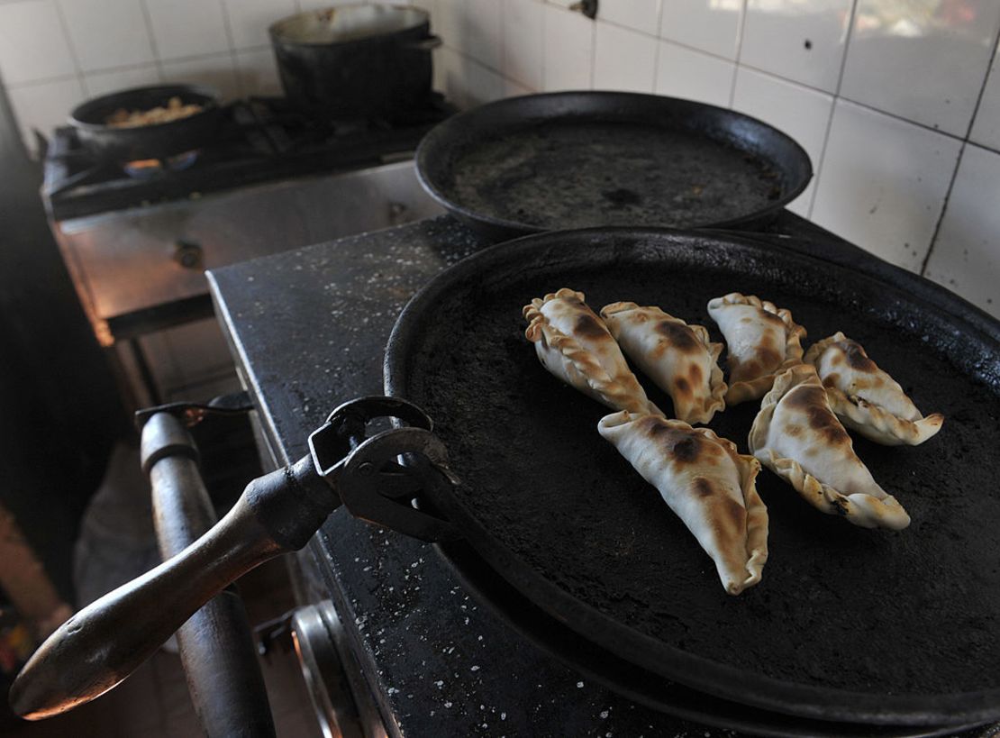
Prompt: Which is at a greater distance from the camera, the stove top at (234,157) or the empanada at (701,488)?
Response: stove top

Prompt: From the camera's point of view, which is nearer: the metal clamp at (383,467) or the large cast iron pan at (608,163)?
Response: metal clamp

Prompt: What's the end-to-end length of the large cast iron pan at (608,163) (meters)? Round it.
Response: 0.38

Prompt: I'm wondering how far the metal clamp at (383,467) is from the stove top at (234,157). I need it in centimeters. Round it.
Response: 112

